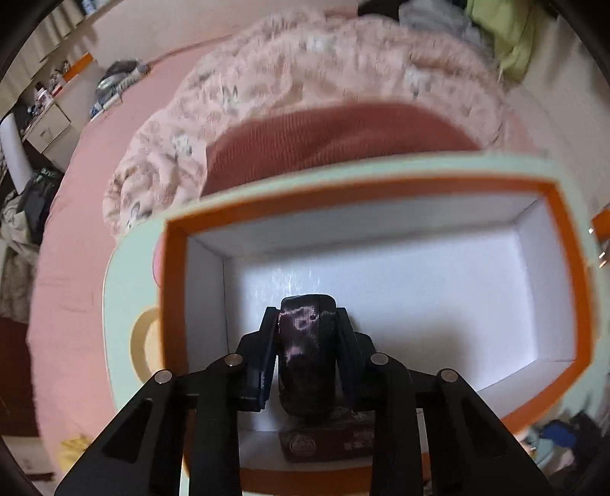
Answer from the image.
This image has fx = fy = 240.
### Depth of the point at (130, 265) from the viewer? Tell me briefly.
It's 18 cm away.

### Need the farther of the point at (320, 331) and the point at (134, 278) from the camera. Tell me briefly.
The point at (134, 278) is farther.

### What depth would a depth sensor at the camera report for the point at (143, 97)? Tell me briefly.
It's roughly 59 cm from the lens.

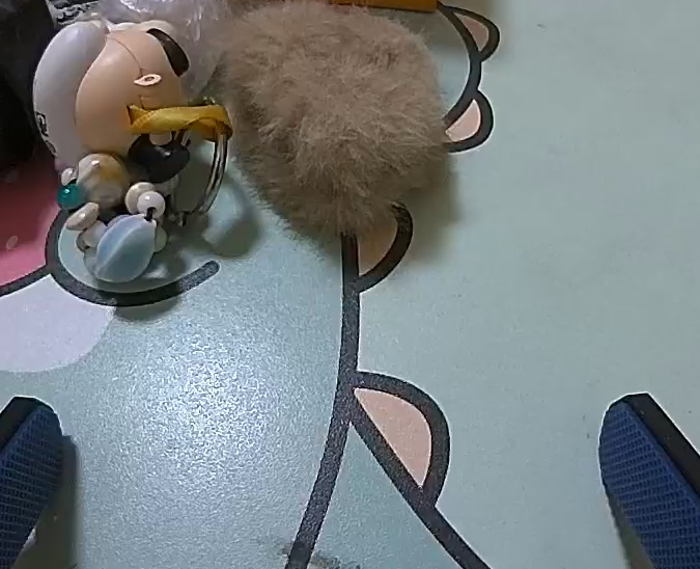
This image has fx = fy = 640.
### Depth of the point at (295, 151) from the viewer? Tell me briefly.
It's 12 cm away.

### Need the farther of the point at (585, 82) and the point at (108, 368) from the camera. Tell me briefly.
The point at (585, 82) is farther.

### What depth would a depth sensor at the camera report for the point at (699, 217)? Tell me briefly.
It's roughly 15 cm from the lens.

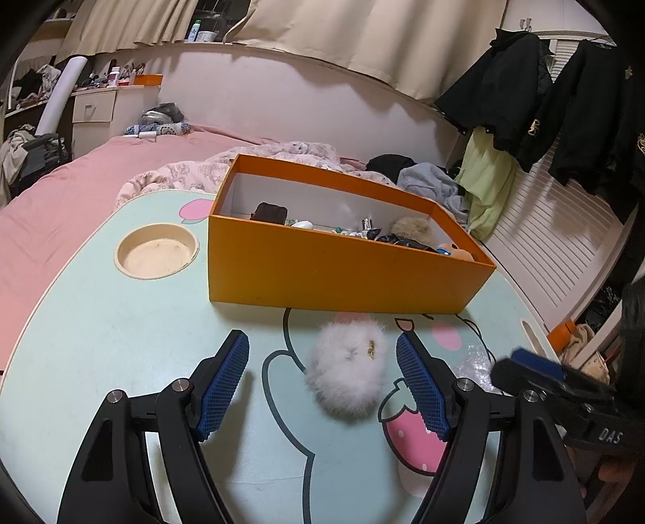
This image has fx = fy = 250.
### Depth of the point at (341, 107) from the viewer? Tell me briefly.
It's 116 cm away.

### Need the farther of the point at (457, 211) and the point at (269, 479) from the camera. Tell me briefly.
The point at (457, 211) is farther.

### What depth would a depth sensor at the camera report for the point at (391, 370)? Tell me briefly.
It's roughly 16 cm from the lens.

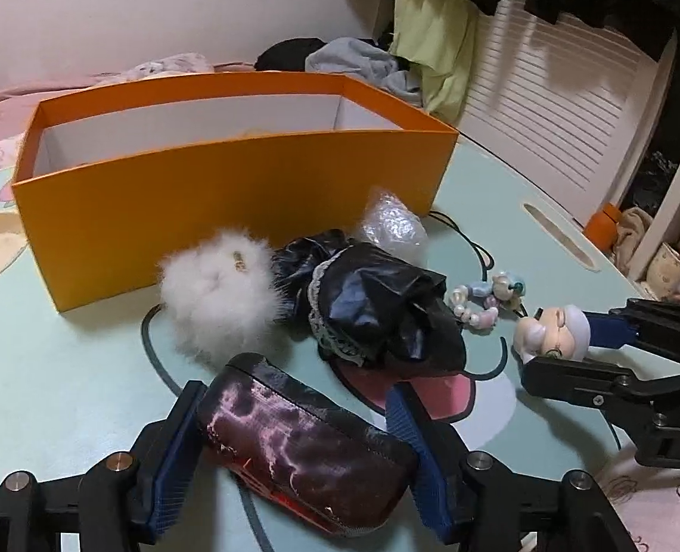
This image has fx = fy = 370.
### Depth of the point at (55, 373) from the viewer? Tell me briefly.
It's 11 cm away.

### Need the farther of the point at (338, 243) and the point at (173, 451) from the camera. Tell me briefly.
The point at (338, 243) is farther.

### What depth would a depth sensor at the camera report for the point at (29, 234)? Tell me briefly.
It's roughly 10 cm from the lens.

